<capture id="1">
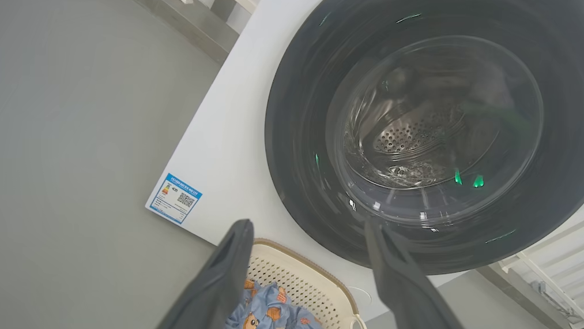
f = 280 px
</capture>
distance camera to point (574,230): 50 inches
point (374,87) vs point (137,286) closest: point (374,87)
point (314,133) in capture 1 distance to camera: 16 inches
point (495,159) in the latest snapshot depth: 16 inches
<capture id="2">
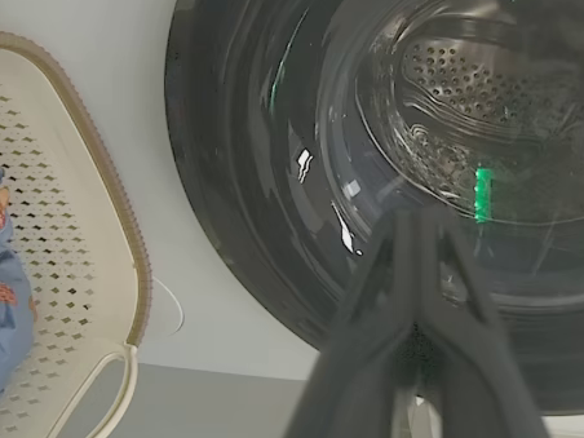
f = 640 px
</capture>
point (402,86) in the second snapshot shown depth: 18 inches
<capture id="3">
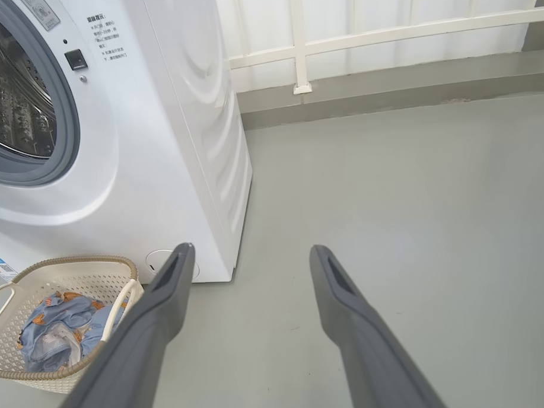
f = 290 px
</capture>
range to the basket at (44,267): 21 inches
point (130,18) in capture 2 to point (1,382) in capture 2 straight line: 10 inches
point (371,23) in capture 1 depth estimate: 12 inches
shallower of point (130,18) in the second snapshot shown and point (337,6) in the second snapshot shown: point (337,6) in the second snapshot shown
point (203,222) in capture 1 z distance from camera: 22 inches
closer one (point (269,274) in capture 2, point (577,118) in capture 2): point (577,118) in capture 2
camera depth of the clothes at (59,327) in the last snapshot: 18 inches
